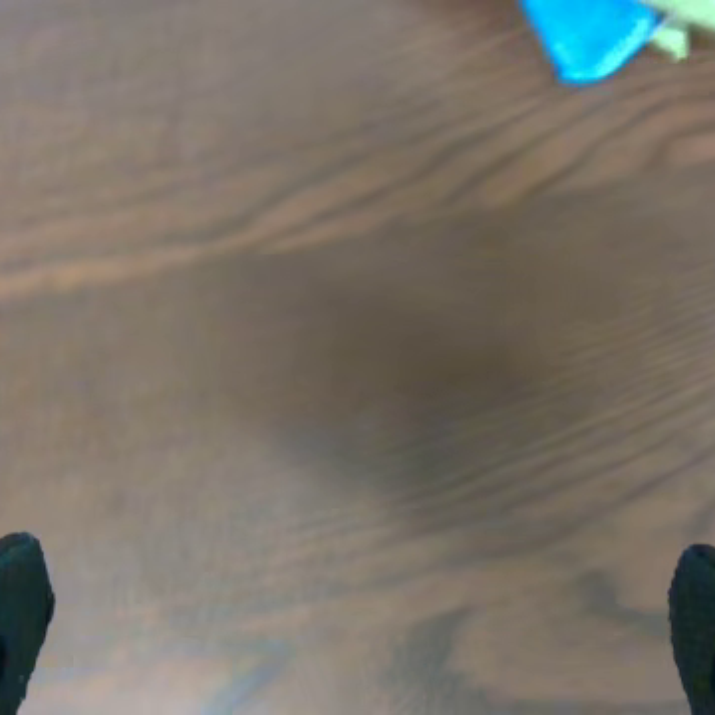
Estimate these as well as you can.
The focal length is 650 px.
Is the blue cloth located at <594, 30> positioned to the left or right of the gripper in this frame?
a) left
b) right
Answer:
b)
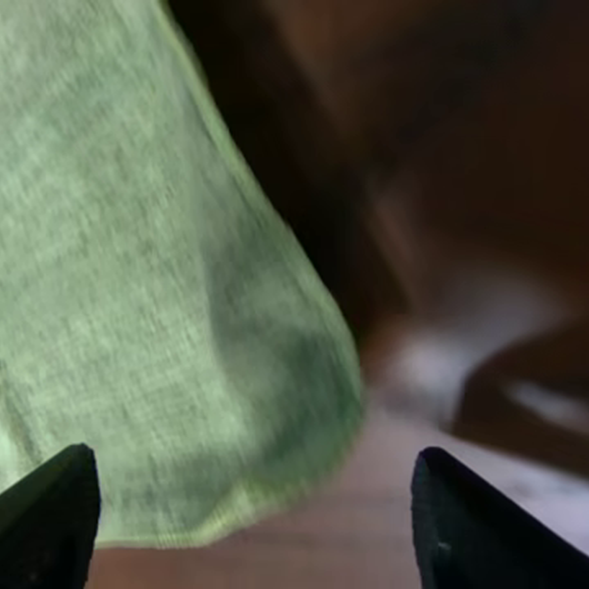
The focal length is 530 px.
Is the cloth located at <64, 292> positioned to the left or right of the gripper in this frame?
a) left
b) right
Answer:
a)
